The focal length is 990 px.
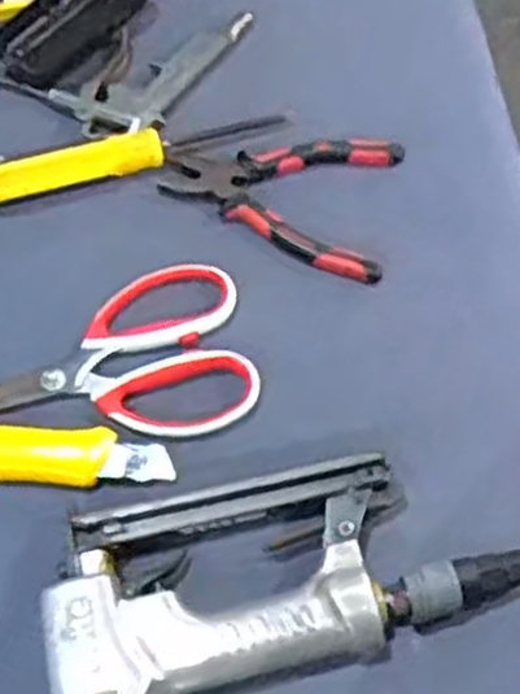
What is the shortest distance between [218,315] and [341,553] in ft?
0.535

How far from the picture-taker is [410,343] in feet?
1.944

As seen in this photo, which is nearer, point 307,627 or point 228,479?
point 307,627

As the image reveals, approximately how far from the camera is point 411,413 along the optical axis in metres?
0.577

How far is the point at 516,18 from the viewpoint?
63.07 inches

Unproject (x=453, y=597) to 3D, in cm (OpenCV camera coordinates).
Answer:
(9.9, 12.7, 50.3)

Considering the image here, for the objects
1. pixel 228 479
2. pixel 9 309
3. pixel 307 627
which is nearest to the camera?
pixel 307 627

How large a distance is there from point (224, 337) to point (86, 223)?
0.120 meters

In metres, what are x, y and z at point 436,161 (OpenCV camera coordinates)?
(0.116, -0.122, 0.645)

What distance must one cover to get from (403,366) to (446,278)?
0.064 m

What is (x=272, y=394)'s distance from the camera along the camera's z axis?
583 mm

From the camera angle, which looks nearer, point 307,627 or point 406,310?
point 307,627

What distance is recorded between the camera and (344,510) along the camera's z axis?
0.535m

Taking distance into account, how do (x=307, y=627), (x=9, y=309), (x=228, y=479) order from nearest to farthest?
(x=307, y=627)
(x=228, y=479)
(x=9, y=309)

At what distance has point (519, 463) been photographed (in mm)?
574

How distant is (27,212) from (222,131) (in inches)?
5.30

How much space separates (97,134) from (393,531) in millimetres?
322

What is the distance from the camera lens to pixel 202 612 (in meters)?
0.544

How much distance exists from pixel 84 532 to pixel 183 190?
22.7 centimetres

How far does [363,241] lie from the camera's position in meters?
0.614

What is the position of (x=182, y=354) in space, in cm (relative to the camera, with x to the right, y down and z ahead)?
(-4.5, 0.4, 58.8)

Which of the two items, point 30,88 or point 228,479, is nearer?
point 228,479

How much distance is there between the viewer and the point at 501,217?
2.066ft
